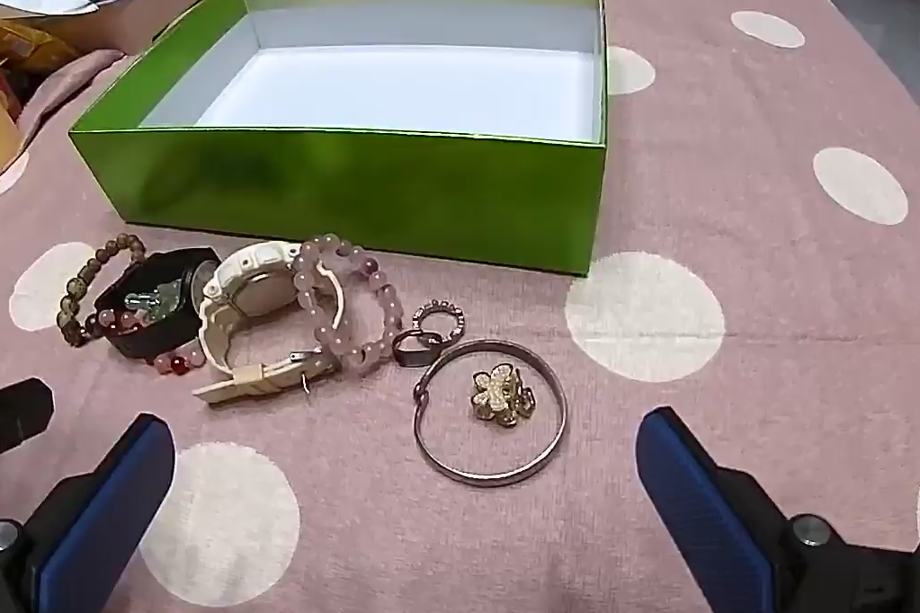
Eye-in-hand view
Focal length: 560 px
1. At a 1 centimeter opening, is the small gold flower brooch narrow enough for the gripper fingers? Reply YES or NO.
NO.
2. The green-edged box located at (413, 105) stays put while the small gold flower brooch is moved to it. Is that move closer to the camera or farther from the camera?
Farther.
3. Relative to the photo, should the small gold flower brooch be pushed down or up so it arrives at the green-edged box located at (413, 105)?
Up.
